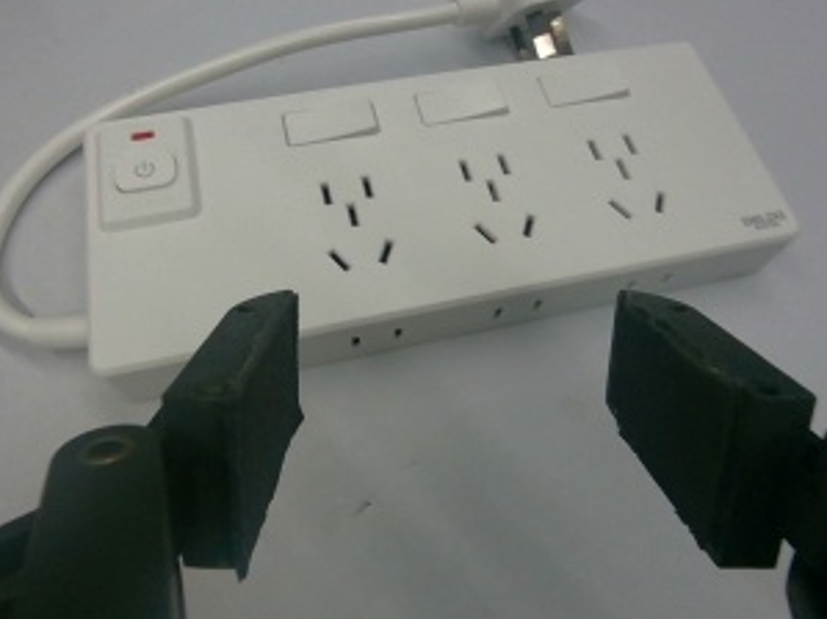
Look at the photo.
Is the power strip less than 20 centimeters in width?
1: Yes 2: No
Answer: 1
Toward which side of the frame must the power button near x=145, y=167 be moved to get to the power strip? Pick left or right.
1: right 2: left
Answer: 1
